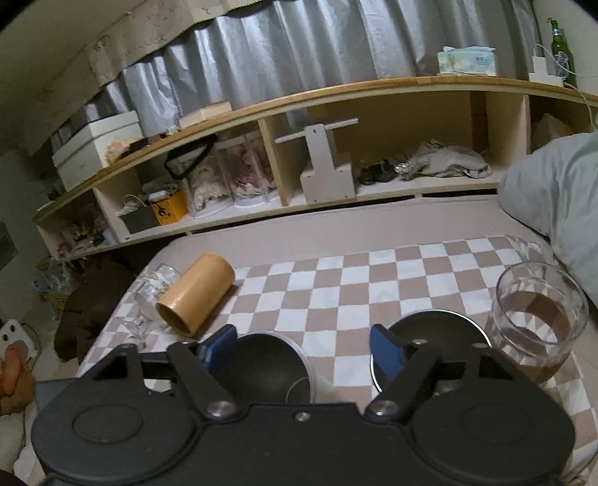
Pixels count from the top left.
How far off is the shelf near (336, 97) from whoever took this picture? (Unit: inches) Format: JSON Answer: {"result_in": 22.0}
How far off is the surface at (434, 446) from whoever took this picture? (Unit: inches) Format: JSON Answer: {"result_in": 1.6}
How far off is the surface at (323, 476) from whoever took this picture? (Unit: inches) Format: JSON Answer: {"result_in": 1.4}
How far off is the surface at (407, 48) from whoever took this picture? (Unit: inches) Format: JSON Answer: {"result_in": 26.6}
